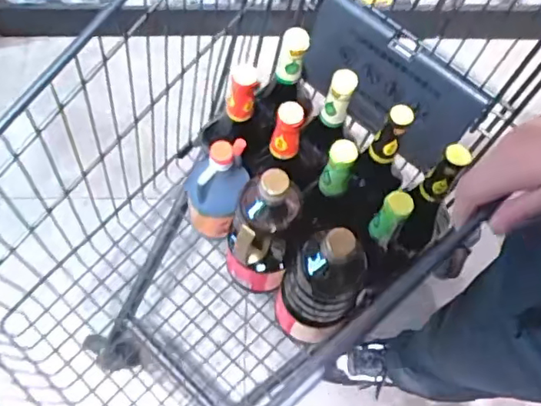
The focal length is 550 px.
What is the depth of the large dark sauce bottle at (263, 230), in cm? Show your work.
Endpoints: (279, 168), (247, 289)
True span ≈ 16.1 cm
Span in pixels = √((279 − 247)² + (289 − 168)²) = 125 px
Depth = focal length × true span ÷ span in pixels = 550 × 16.1 ÷ 125 = 70.8 cm
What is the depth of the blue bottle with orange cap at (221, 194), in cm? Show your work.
Endpoints: (239, 138), (200, 233)
True span ≈ 14.1 cm
Span in pixels = √((239 − 200)² + (233 − 138)²) = 103 px
Depth = focal length × true span ÷ span in pixels = 550 × 14.1 ÷ 103 = 75.3 cm
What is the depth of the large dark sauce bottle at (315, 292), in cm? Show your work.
Endpoints: (352, 233), (290, 337)
True span ≈ 15.1 cm
Span in pixels = √((352 − 290)² + (337 − 233)²) = 121 px
Depth = focal length × true span ÷ span in pixels = 550 × 15.1 ÷ 121 = 68.6 cm
